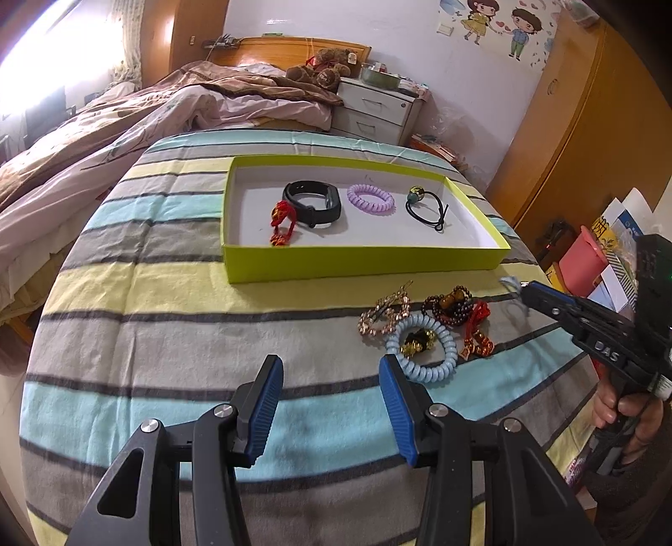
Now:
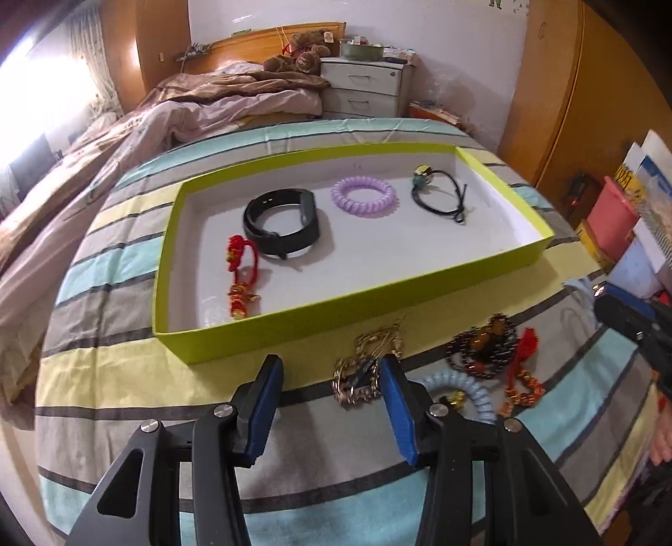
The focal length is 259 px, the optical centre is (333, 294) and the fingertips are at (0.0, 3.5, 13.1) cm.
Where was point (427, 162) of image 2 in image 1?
[421, 185]
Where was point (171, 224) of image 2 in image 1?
[227, 184]
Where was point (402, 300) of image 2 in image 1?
[395, 266]
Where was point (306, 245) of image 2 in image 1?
[328, 221]
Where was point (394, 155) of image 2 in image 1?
[397, 174]
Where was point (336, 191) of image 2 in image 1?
[351, 191]
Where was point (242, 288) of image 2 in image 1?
[282, 238]
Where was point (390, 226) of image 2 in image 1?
[388, 222]
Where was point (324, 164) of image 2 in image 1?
[344, 170]
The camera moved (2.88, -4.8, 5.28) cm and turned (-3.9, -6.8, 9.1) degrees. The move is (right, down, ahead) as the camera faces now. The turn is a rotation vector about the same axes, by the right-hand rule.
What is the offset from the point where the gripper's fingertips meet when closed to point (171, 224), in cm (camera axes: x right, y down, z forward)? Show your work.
Same point in image 1: (227, 184)
Lens distortion: too large to triangulate
Depth ≈ 14.8 cm
Right of the camera ≈ -11.2 cm
Down from the camera ≈ -4.8 cm
From the fingertips = (right, down, depth) - fingertips = (-11.2, -4.8, 14.8) - (0.0, 3.5, 13.1) = (-11.2, -8.3, 1.7) cm
Is that point where the fingertips would close? no
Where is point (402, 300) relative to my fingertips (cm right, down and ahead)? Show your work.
Same point in image 1: (395, 266)
Lens distortion: small
Corrected for the turn = (395, 266) rotated by (3.9, 6.8, -9.1) degrees = (422, 234)
Shift in y = 234 - 300 = -66 px
Pixels from centre = 234 - 294 = -60 px
Depth = (focal length * move down - pixels from centre * move ahead) / shift = (259 * (-4.8) - (-60) * 5.28) / (-66) = (-1243.2 - (-316.8)) / (-66) = -926.4 / (-66) = 14.0 cm
Right of the camera ≈ 3.9 cm
Down from the camera ≈ 0.4 cm
From the fingertips = (right, down, depth) - fingertips = (3.9, 0.4, 14.0) - (0.0, 3.5, 13.1) = (3.9, -3.1, 0.9) cm
Is that point where the fingertips would close? no
